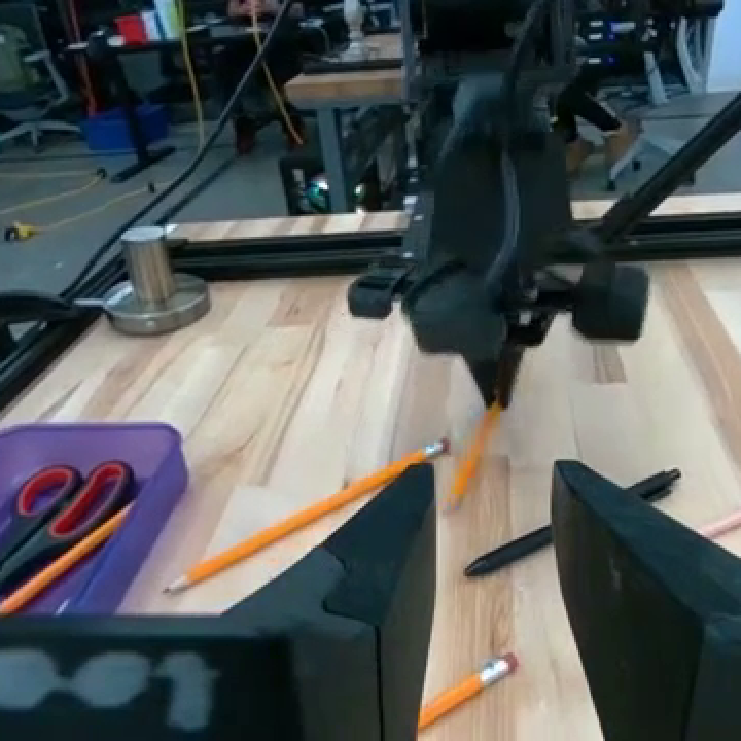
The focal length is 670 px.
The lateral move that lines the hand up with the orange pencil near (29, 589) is 230 millimeters to the left.
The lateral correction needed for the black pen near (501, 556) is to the right.
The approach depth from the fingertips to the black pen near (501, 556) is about 204 millimeters.
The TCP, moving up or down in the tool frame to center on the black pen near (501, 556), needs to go 155 millimeters down.
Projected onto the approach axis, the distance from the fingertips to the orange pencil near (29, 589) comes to 197 millimeters.
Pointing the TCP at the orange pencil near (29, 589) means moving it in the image down.
